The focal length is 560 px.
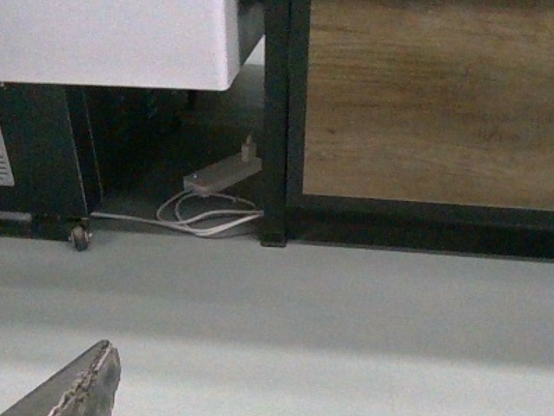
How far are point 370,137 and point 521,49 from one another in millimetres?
276

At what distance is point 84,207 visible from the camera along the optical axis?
113.4 centimetres

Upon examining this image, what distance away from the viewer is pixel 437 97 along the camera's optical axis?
0.941m

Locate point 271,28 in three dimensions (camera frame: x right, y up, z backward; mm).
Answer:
(-9, 292, -932)

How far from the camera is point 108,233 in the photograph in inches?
48.36

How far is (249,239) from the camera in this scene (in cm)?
120.6

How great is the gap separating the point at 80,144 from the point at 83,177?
67mm

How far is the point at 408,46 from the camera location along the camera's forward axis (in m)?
0.913

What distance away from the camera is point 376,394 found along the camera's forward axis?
813 millimetres

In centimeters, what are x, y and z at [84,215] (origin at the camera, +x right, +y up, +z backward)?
(-39.2, -1.7, -114.2)

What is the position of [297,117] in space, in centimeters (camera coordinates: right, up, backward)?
(3.7, 15.6, -98.6)

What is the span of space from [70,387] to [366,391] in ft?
2.614

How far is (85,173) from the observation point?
3.681 ft

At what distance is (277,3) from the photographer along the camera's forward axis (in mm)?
916

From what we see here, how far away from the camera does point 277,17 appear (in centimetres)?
92.3
